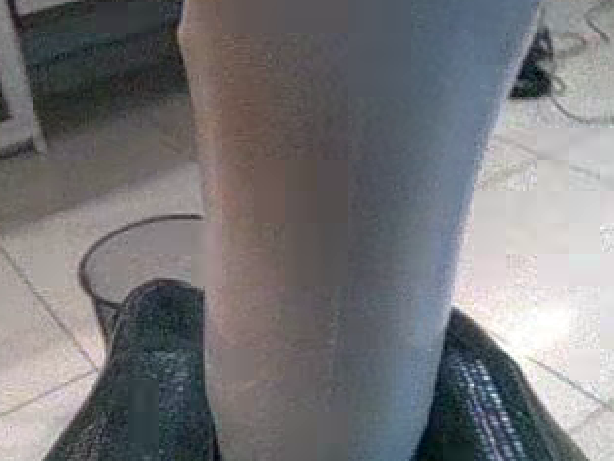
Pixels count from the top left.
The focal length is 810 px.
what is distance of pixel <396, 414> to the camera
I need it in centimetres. 6.4 cm
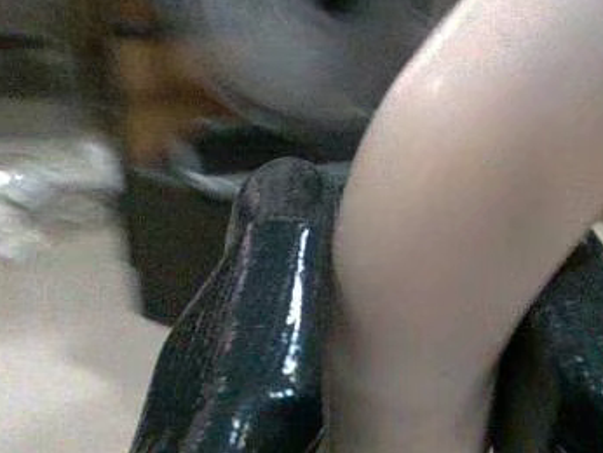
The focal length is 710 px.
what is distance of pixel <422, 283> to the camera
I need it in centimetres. 6.4 cm
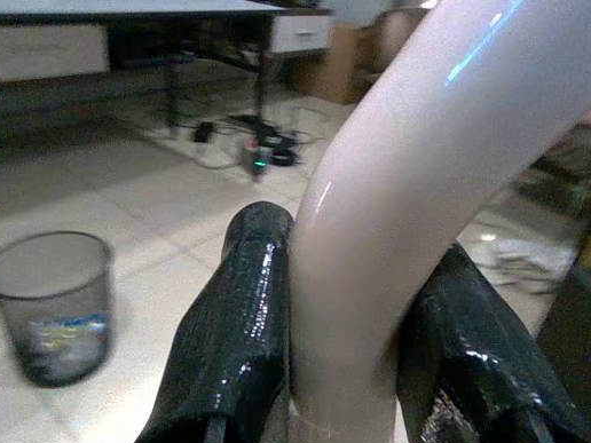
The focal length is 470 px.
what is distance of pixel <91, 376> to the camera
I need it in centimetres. 95.3 cm
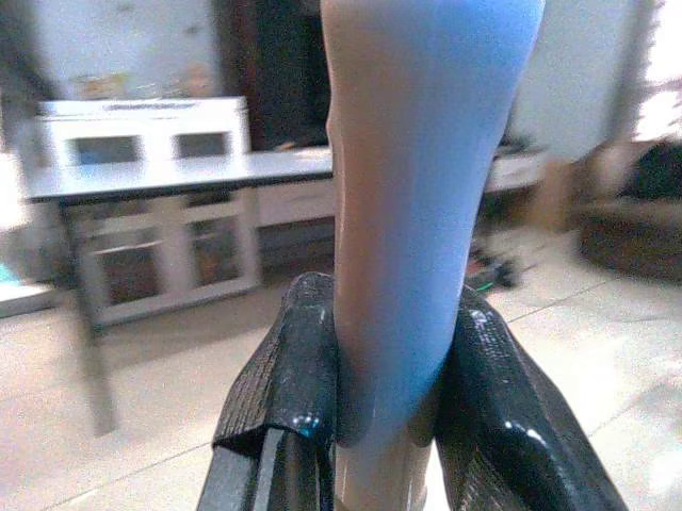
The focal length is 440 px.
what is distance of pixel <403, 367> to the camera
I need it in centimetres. 6.5 cm
